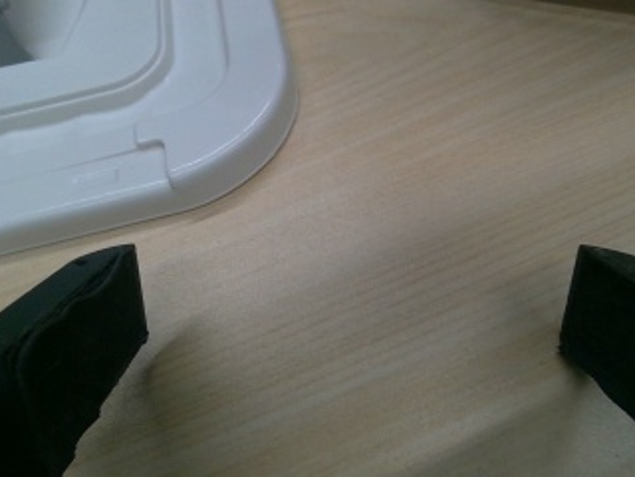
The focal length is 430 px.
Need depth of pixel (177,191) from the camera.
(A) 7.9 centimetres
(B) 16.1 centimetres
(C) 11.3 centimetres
(C)
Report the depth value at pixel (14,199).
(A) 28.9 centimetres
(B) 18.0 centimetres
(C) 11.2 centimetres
(C)
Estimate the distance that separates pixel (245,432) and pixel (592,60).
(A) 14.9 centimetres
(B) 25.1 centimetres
(A)
